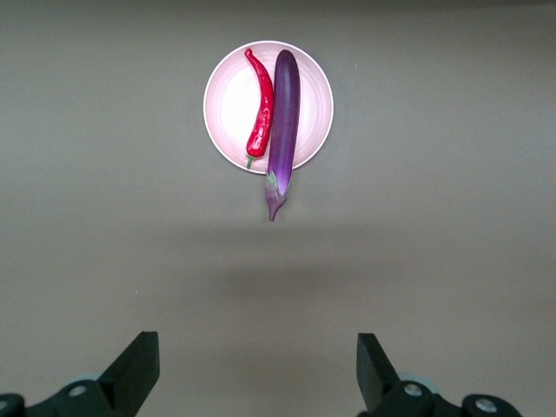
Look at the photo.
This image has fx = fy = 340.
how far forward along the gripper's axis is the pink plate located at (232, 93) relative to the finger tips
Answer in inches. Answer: approx. 15.0 inches
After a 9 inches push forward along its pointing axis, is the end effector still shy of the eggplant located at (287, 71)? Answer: yes
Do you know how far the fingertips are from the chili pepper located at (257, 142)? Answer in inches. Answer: approx. 15.1 inches
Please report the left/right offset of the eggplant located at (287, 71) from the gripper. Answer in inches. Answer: right by 0.7 inches
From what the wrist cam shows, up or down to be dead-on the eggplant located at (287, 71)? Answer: up
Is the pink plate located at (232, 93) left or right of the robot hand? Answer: left
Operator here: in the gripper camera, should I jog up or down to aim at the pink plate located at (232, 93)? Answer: up
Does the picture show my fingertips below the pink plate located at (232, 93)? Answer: yes
